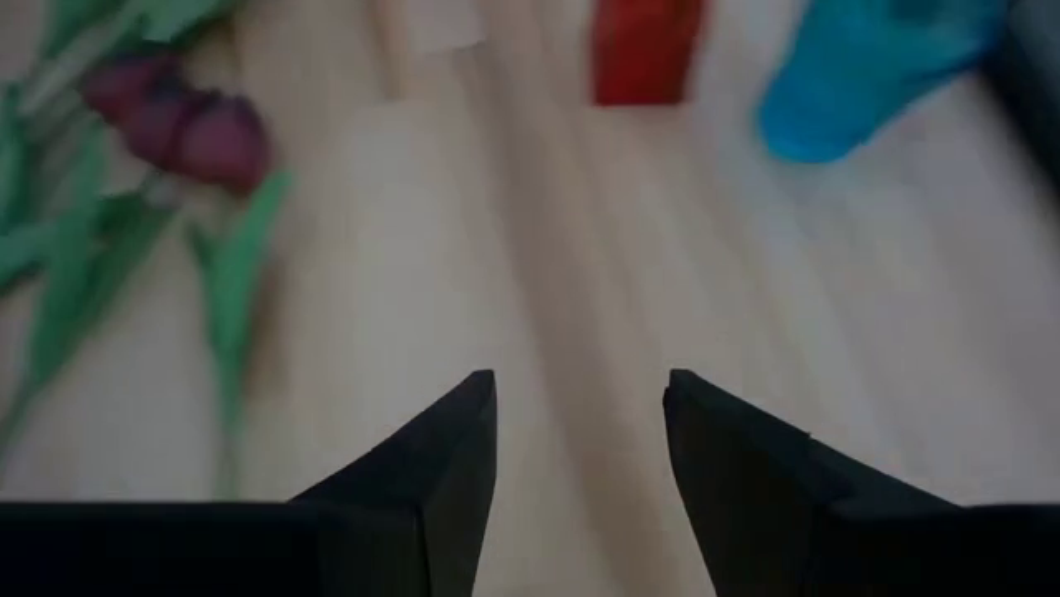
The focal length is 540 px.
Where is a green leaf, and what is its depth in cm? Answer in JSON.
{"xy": [12, 133], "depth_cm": 27.1}
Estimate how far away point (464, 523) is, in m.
0.07
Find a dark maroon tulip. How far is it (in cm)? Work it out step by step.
Position in the image: (226, 151)
Endpoints: (214, 183), (245, 98)
Size in the image = √((245 - 214)² + (183 - 98)²) = 90 px
Real size ≈ 4.3 cm
Depth = focal length × real size / size in the image = 540 × 4.3 / 90 = 25.8 cm
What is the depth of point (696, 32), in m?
0.24
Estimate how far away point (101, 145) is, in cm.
27.1
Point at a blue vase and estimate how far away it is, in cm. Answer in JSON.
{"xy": [878, 48], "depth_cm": 20.0}
